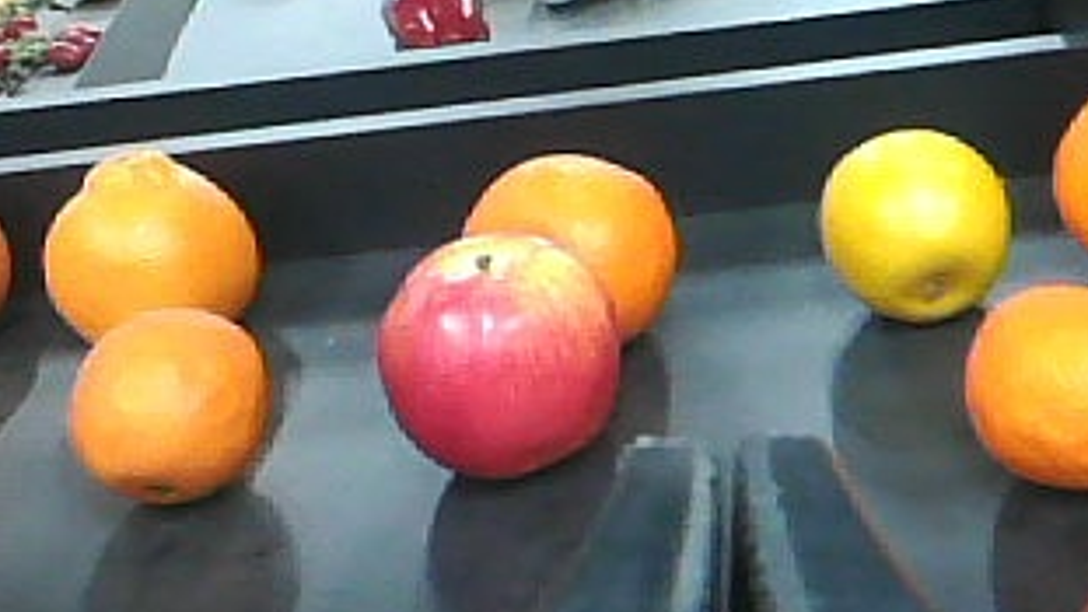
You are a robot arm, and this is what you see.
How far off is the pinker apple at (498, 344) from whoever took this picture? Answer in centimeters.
65.0 cm

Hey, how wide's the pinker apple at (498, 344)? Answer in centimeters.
9.1 cm

